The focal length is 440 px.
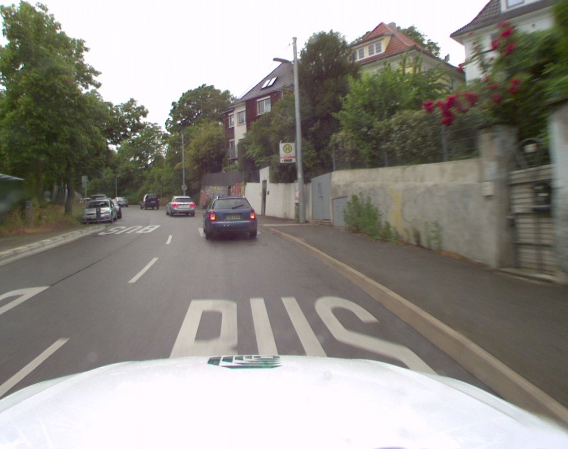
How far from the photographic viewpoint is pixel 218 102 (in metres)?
59.2

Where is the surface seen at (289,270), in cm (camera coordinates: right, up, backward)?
(4, -85, -858)

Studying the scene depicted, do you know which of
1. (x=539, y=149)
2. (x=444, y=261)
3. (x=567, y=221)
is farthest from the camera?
(x=444, y=261)

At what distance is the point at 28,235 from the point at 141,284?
42.0 ft

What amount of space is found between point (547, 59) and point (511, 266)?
332cm

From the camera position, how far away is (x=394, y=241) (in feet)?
37.5

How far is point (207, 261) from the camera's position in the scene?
32.5ft

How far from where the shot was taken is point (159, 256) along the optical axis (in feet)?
34.4

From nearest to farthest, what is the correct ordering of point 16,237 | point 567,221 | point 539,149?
1. point 567,221
2. point 539,149
3. point 16,237

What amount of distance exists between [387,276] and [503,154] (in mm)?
2970

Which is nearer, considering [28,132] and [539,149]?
[539,149]

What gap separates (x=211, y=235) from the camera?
14.1 metres

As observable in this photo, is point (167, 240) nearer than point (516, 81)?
No

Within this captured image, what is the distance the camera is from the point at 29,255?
12.6 metres

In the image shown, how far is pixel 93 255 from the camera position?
37.0 feet

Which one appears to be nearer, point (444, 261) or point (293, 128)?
point (444, 261)

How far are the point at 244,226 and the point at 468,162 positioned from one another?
7.09 metres

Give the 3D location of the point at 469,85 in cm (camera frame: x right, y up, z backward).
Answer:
(303, 230, -756)

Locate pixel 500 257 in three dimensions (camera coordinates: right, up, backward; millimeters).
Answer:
(3508, -506, -7831)

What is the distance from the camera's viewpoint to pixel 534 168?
717cm

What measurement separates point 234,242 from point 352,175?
15.6ft

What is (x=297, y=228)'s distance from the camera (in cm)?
1668

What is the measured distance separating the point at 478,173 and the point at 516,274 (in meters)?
1.90
